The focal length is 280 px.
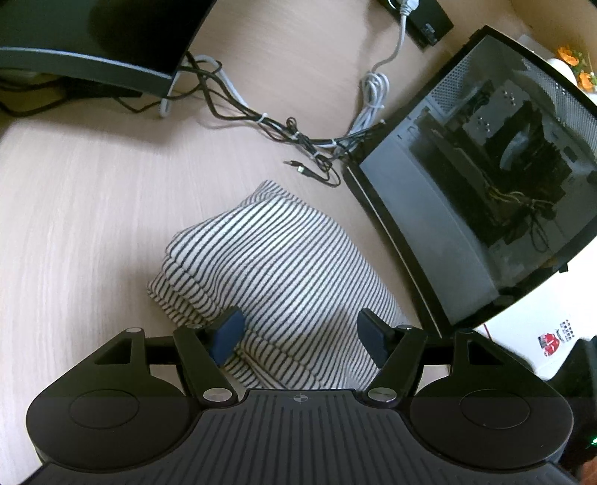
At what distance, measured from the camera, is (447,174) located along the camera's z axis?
371 millimetres

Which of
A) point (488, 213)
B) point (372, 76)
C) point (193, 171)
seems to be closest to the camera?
point (193, 171)

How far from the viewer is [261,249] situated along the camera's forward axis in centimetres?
15.7

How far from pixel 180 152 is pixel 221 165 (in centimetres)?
5.2

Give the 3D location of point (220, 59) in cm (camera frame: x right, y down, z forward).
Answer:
(-11.3, -26.3, 32.3)

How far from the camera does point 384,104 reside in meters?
0.461

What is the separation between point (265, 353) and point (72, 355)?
115 mm

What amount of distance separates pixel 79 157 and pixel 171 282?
0.160 metres

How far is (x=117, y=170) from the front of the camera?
204 mm

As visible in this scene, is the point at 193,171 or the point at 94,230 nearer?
the point at 94,230

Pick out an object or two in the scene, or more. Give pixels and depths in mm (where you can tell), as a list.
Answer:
- folded garment (284,260)
- computer case (485,179): 325 mm
- power strip (425,18)
- pale wooden desk (82,209): 164 mm

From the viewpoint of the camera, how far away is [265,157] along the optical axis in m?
0.377

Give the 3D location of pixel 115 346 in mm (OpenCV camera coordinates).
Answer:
(-62, 34, 74)

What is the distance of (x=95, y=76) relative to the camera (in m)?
0.127

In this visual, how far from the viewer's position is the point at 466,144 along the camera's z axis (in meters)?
0.347

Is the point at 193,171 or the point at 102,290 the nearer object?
the point at 102,290

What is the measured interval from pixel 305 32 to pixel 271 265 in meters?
0.374

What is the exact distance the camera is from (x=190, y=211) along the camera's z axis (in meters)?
0.232
